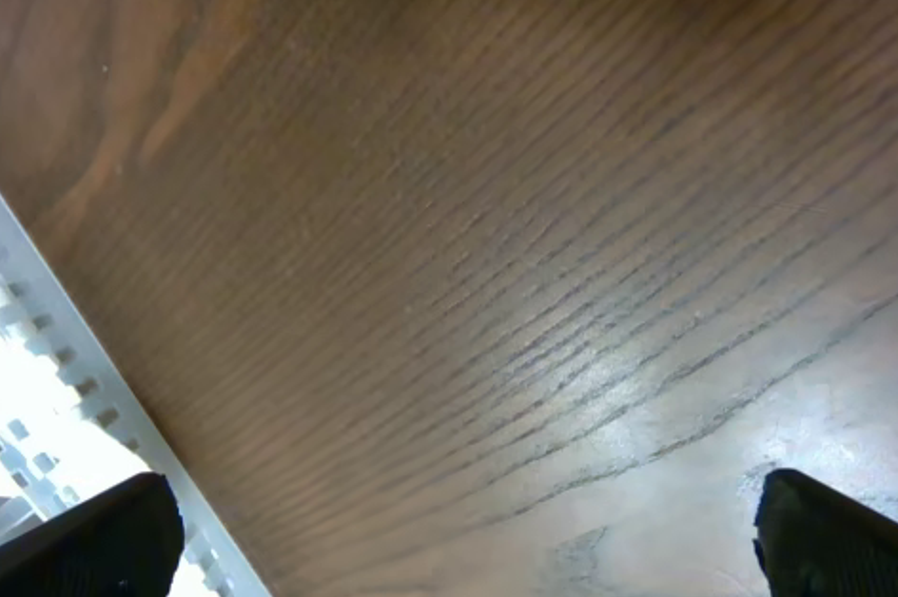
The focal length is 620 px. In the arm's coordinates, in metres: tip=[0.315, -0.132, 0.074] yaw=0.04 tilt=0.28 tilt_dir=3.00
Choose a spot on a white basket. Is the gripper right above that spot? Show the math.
White basket: at (2, 426)
Going straight down, the gripper lands at: (544, 312)
Error right in the image ≈ -0.167 m
Error up in the image ≈ -0.044 m
Image right, in the arm's axes = (cos(yaw), sin(yaw)) = (cos(0.04), sin(0.04)) = (0.999, 0.040)
Image up, in the arm's axes = (-sin(yaw), cos(yaw)) = (-0.040, 0.999)
Move = error right * image right + error up * image up = -0.167 * (0.999, 0.040) + (-0.044) * (-0.040, 0.999) = (-0.165, -0.051) m
Target = tip + move = (0.315, -0.132) + (-0.165, -0.051) = (0.150, -0.183) m
Length of the move = sqrt((-0.165)^2 + (-0.051)^2) = 0.173 m
Lined up (within 0.02 m)? 0.173 >= 0.02, so no
